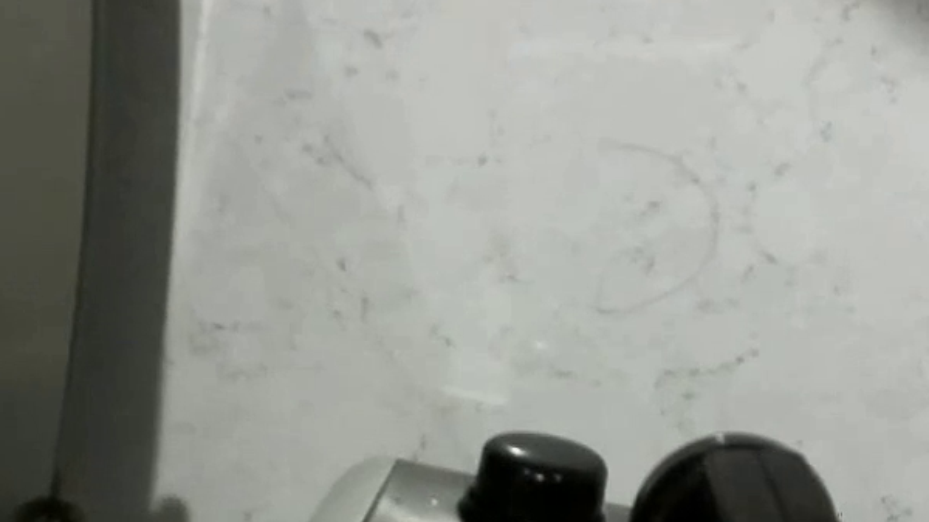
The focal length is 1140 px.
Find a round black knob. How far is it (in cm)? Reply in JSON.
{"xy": [533, 501], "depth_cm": 21.3}
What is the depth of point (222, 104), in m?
0.25
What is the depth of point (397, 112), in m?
0.25
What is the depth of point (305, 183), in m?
0.26
